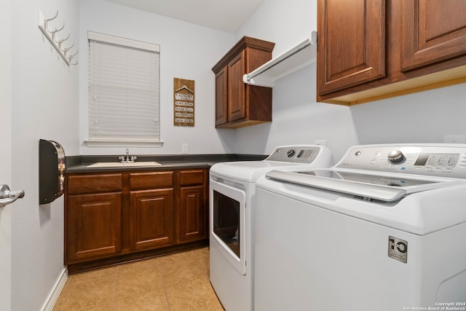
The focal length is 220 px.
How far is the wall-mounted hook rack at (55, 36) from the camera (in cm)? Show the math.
Opposite edges: (40, 11), (70, 66)
Real size ≈ 44.8 cm
Size in the image = sqrt((70 - 40)^2 + (66 - 11)^2) = 63 px
Distance = focal length * real size / size in the image = 220 * 44.8 / 63 = 156.4 cm
